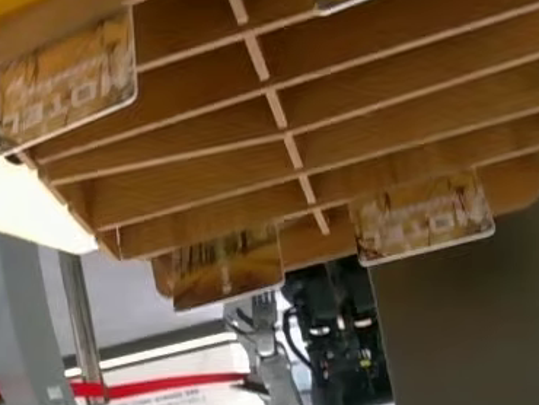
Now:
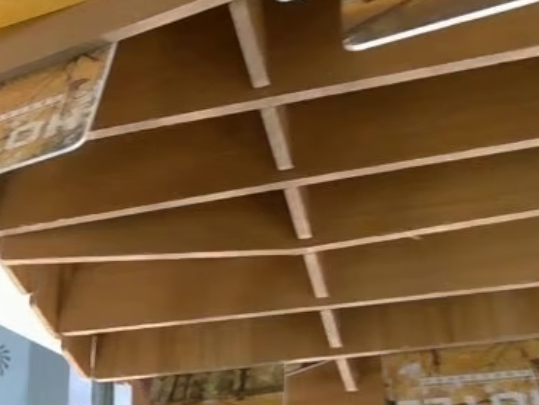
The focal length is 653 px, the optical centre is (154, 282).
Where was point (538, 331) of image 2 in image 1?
[458, 166]
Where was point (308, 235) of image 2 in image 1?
[285, 124]
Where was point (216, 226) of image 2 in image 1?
[213, 127]
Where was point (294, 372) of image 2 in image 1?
[282, 226]
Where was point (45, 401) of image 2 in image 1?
[24, 298]
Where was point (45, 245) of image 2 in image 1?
[81, 164]
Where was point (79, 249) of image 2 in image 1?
[109, 163]
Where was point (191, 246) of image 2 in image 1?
[197, 147]
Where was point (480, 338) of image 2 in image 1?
[417, 179]
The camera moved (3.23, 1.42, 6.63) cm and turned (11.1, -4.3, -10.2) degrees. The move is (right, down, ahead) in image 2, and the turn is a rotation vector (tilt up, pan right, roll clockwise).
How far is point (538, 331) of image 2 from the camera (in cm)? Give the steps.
Same point in image 1: (458, 166)
Lens distortion: small
Without the rotation = (458, 166) rotated by (-11.1, 4.3, 10.2) degrees = (522, 353)
Shift in y = 353 - 331 = 22 px
Pixels from centre = 353 - 282 = 71 px
Depth = (focal length · move down - pixels from centre · move ahead) / shift = (653 · 1.42 - 71 · 6.63) / 22 = (927.26 - 470.73) / 22 = 456.53 / 22 = 20.8 cm
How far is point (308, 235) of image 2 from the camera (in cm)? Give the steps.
Same point in image 1: (285, 124)
Lens distortion: small
Without the rotation = (285, 124) rotated by (-11.1, 4.3, 10.2) degrees = (348, 281)
Shift in y = 281 - 235 = 46 px
Pixels from centre = 281 - 282 = -1 px
Depth = (focal length · move down - pixels from centre · move ahead) / shift = (653 · 1.42 - (-1) · 6.63) / 46 = (927.26 - (-6.63)) / 46 = 933.89 / 46 = 20.3 cm
